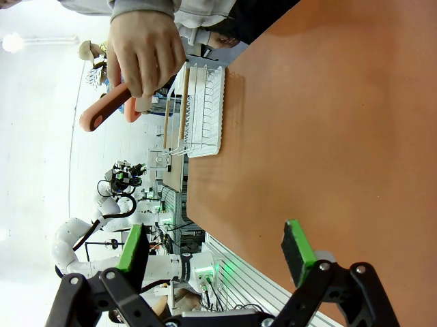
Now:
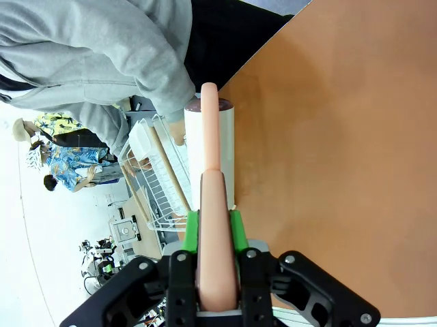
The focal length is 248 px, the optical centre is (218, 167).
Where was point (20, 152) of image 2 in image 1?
[84, 68]
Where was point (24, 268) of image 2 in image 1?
[59, 172]
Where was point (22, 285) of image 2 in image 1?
[52, 187]
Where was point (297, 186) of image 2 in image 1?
[258, 145]
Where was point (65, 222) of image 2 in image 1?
[111, 140]
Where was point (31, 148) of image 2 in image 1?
[93, 67]
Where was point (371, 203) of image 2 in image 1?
[295, 173]
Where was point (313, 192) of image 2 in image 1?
[265, 153]
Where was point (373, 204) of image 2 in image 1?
[296, 175]
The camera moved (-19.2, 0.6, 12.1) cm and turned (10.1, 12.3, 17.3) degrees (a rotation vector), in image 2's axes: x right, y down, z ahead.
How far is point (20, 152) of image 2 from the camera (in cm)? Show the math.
In image 1: (84, 68)
Lens distortion: too large to triangulate
Estimated depth: about 353.0 cm
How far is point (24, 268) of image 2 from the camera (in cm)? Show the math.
In image 1: (59, 172)
Lens distortion: too large to triangulate
Estimated depth: about 304.2 cm
